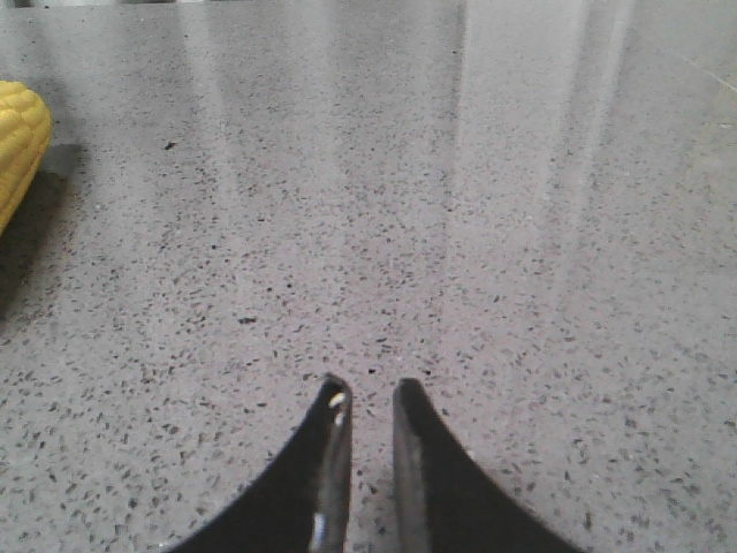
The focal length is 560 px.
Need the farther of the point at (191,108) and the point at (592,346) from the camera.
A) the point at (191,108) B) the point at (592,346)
A

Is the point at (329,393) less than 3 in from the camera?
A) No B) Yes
A

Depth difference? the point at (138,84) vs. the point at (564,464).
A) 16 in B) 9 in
B

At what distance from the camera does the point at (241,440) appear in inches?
6 in.

